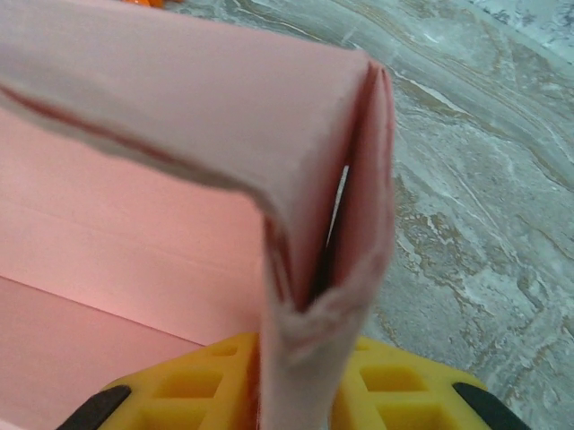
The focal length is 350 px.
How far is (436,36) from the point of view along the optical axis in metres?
0.299

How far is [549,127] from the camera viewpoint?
0.957 ft

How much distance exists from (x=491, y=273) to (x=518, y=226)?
4.7cm

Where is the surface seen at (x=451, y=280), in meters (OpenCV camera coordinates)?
(0.109, 0.044, 0.233)

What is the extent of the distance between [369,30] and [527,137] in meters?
0.156

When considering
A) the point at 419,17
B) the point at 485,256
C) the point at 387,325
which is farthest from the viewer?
the point at 419,17

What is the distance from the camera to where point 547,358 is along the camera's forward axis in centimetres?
22.9

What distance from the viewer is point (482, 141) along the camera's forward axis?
0.898ft

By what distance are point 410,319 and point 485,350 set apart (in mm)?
54

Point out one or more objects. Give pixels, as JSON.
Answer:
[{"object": "card", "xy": [323, 296]}]

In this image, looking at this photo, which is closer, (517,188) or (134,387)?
(134,387)

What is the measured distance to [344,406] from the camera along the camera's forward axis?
6.2 cm

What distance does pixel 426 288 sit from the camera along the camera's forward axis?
0.228 meters

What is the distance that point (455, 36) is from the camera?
0.995ft

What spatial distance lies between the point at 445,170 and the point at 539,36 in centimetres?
20.9

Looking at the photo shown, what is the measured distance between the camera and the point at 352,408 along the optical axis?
0.058 m

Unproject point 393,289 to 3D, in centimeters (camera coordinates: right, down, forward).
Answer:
(6.7, 4.8, 22.3)
